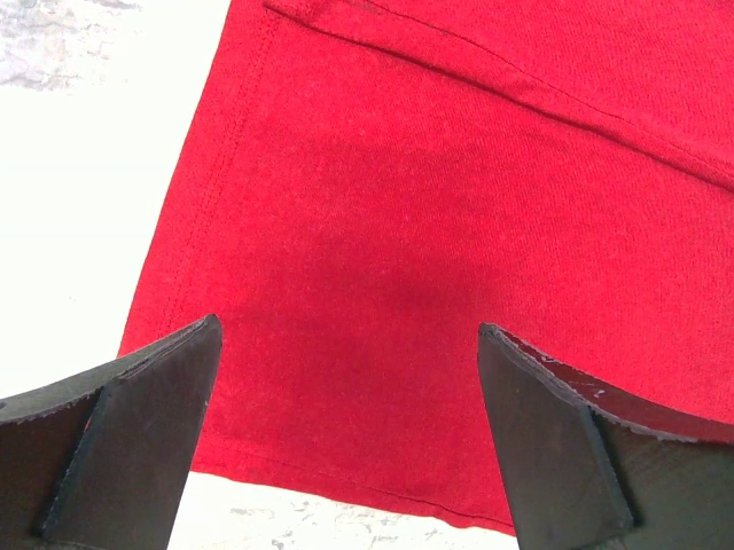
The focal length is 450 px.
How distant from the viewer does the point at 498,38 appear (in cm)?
24.4

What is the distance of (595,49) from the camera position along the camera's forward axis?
25.7cm

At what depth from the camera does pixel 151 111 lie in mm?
222

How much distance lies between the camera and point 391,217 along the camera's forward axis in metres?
0.250

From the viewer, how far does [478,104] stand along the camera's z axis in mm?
249

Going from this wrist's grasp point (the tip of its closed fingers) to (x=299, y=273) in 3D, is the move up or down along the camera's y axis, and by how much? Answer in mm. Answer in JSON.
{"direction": "up", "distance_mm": 20}

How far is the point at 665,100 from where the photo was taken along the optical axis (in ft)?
0.881

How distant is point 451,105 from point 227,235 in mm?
140

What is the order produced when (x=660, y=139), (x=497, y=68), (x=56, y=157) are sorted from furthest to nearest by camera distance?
(x=660, y=139) → (x=497, y=68) → (x=56, y=157)

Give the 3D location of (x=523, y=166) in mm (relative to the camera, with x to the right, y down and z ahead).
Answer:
(92, -64, 259)

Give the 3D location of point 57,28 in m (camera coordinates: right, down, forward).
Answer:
(-0.145, -0.118, 0.210)

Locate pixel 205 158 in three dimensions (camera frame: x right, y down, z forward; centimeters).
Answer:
(-8.2, -6.1, 22.9)

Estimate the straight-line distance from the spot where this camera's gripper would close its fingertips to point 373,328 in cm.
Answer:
10.7

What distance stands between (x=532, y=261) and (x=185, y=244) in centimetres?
19.7

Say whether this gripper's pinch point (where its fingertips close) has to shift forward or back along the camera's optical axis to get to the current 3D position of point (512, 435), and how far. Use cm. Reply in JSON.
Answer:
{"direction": "back", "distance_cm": 3.6}

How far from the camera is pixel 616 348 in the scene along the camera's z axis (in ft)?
0.939

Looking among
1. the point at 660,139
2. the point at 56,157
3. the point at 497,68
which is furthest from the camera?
the point at 660,139

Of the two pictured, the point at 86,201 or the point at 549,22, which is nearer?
the point at 86,201

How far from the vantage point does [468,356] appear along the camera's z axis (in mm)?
268

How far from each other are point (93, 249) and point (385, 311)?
0.511 feet

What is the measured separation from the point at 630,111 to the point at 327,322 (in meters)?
0.218

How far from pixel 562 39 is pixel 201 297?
0.809 ft

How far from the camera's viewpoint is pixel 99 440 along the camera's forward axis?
8.3cm

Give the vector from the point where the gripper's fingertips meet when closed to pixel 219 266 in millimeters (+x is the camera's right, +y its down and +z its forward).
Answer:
(-71, -24, 87)

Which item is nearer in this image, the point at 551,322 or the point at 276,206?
the point at 276,206

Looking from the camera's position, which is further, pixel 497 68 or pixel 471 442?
pixel 471 442

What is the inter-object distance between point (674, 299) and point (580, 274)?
0.072 m
